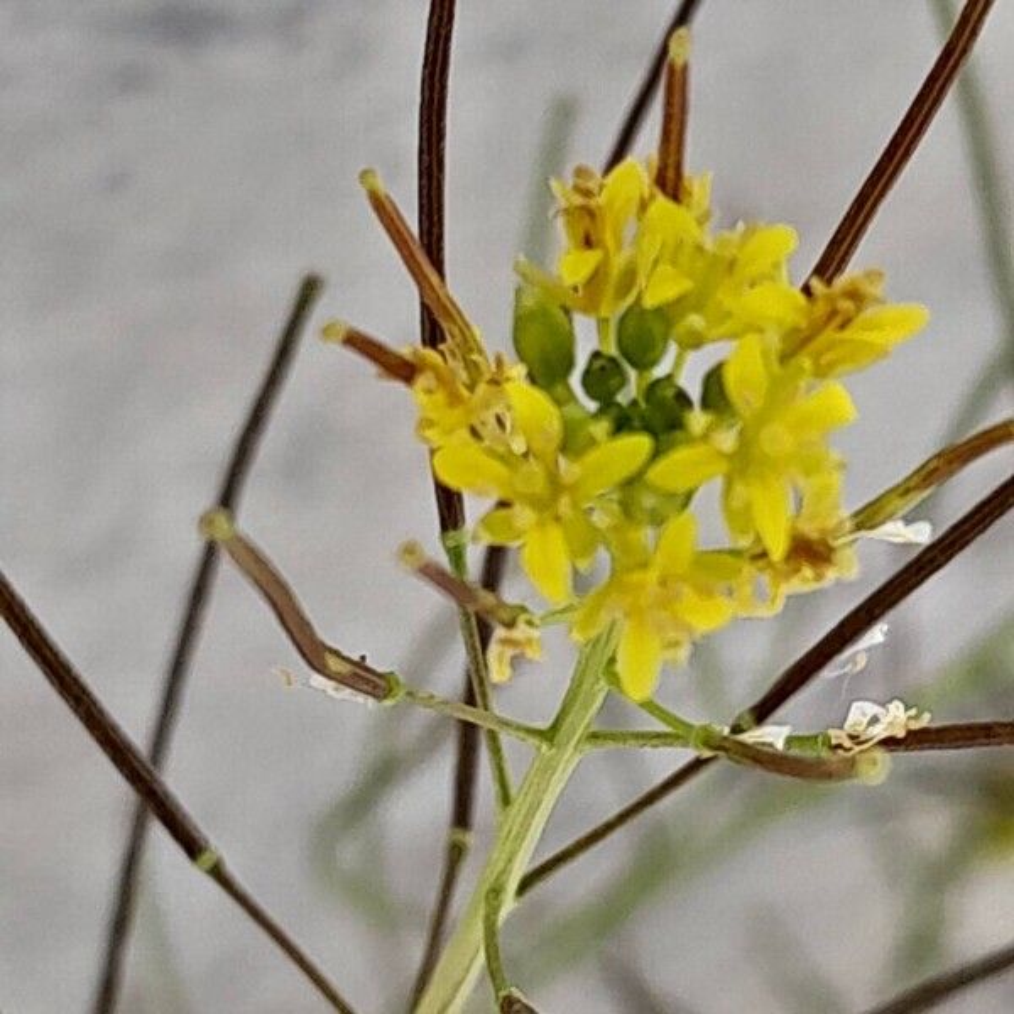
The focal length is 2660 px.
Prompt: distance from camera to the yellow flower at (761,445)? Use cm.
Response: Approximately 5.8 centimetres.

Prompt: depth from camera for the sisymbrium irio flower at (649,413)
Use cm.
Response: Approximately 6.0 centimetres.

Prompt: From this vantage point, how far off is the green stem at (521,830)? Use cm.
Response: Approximately 6.6 centimetres.

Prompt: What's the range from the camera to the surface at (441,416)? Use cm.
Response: Approximately 5.9 centimetres.

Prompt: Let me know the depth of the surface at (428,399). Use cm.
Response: Approximately 5.9 centimetres.

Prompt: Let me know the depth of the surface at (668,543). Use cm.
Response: Approximately 5.8 centimetres.

